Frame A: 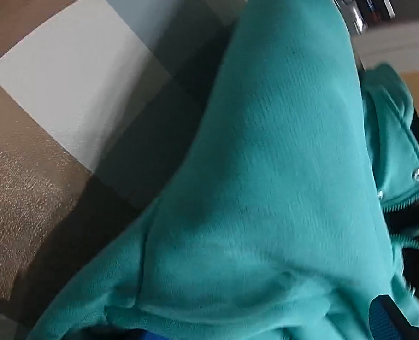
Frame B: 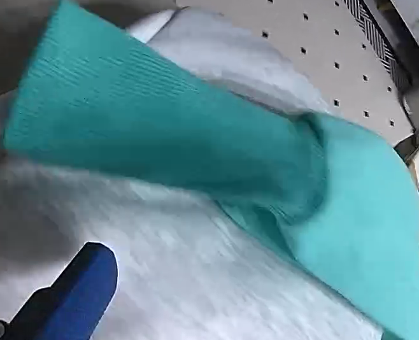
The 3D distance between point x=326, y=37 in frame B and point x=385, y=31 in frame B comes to 410 mm.
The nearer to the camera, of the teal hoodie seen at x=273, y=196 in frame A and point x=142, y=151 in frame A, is the teal hoodie seen at x=273, y=196 in frame A.
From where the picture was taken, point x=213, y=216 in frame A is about 82 mm away.
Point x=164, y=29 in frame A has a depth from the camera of 136 mm.
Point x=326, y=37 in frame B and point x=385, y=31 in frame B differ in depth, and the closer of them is point x=326, y=37 in frame B.
